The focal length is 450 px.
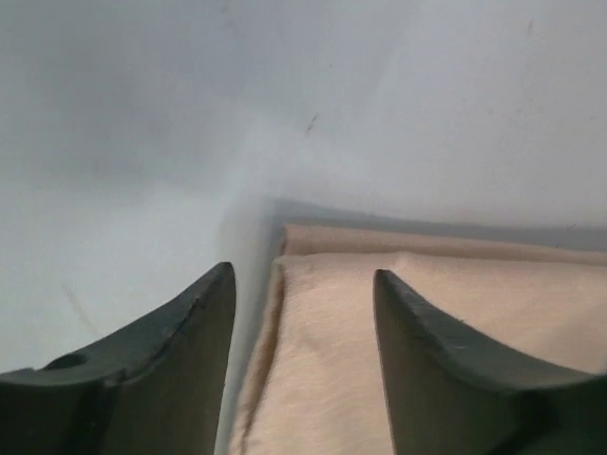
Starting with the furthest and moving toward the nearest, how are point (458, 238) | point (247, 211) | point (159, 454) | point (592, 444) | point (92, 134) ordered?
point (458, 238) → point (247, 211) → point (92, 134) → point (159, 454) → point (592, 444)

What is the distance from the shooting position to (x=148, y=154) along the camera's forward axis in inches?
6.28

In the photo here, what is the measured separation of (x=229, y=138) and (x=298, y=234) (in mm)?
50

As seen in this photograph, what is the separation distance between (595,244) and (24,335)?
302 millimetres

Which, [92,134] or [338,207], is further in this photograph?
[338,207]

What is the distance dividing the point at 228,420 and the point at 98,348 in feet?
0.470

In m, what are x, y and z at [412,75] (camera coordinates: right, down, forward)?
(0.046, -0.064, 0.189)

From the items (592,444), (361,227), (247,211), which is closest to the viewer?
(592,444)

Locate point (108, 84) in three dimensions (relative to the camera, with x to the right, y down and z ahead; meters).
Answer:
(-0.064, -0.047, 0.148)

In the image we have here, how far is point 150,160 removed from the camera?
0.160 metres

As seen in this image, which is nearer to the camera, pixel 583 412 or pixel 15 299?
pixel 583 412

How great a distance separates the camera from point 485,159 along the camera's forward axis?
21.8cm

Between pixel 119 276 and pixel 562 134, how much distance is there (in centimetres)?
22.3

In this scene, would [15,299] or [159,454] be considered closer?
[159,454]

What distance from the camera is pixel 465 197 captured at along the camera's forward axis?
22.2 cm

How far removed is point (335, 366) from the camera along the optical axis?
0.223 m

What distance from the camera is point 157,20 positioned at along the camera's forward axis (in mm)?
147

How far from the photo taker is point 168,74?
0.504ft

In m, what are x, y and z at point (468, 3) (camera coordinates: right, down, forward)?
(0.069, -0.094, 0.188)

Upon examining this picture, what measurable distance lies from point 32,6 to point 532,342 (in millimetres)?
297

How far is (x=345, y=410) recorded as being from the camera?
23.6 centimetres

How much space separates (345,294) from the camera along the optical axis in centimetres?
21.1
